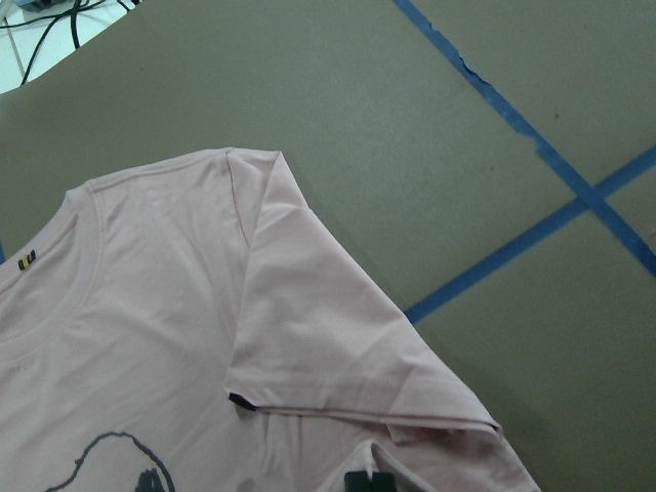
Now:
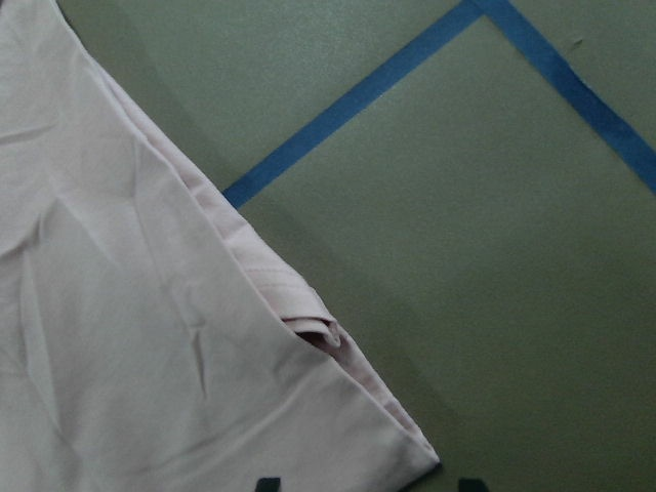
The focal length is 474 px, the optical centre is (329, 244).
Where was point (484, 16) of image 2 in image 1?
[590, 210]
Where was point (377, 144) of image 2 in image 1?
[518, 287]
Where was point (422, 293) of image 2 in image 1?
[552, 391]
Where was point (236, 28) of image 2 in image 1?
[418, 201]
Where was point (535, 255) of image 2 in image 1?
[631, 372]
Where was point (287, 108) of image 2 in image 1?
[454, 257]
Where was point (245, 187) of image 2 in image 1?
[424, 307]
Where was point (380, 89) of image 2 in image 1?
[519, 251]
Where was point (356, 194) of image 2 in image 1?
[503, 319]
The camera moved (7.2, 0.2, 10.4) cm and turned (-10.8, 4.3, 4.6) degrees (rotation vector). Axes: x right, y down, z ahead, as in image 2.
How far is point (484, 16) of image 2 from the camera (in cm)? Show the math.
In image 1: (590, 210)
Lens distortion: small
Corrected for the turn = (590, 210) rotated by (10.8, -4.3, -4.6) degrees = (547, 101)
Parallax in y = 101 − 16 = 85 px
Pixels from centre = 101 − 244 = -143 px
Depth = (focal length × move down − pixels from centre × move ahead) / parallax = (474 × 0.2 − (-143) × 10.4) / 85 = (94.8 − (-1487.2)) / 85 = 1582 / 85 = 18.6 cm
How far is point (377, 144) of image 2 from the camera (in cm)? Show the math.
In image 1: (518, 287)
Lens distortion: small
Corrected for the turn = (518, 287) rotated by (10.8, -4.3, -4.6) degrees = (478, 184)
Parallax in x = 478 − 377 = 101 px
Pixels from centre = 478 − 329 = 149 px
Depth = (focal length × move right − pixels from centre × move ahead) / parallax = (474 × 7.2 − 149 × 10.4) / 101 = (3412.8 − 1549.6) / 101 = 1863.2 / 101 = 18.4 cm
